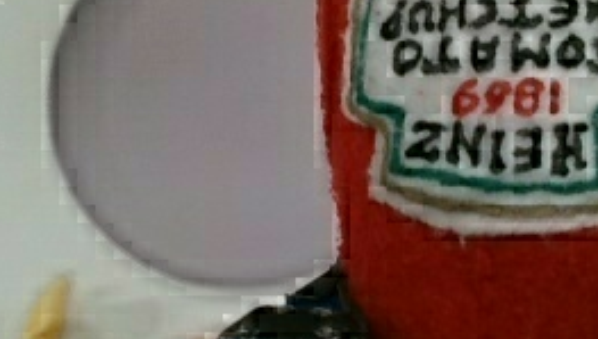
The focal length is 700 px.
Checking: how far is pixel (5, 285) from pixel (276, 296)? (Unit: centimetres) approx. 17.6 cm
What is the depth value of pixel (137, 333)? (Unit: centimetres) approx. 46.3 cm
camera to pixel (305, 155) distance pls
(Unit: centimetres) approx. 45.8 cm
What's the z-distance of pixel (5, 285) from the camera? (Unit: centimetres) approx. 46.7 cm
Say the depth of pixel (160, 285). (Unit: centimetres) approx. 46.2 cm
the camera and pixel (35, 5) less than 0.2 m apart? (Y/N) N
